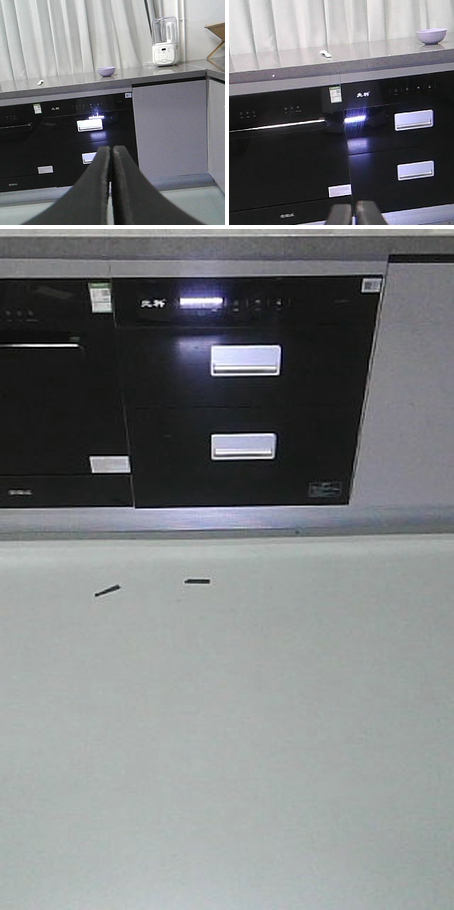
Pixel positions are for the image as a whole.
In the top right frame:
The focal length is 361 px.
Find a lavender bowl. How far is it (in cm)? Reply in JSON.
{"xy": [430, 36], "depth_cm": 155.3}
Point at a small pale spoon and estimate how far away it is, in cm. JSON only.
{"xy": [325, 53], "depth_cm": 158.9}
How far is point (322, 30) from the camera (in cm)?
197.4
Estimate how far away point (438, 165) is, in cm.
161.2
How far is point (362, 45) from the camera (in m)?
1.798
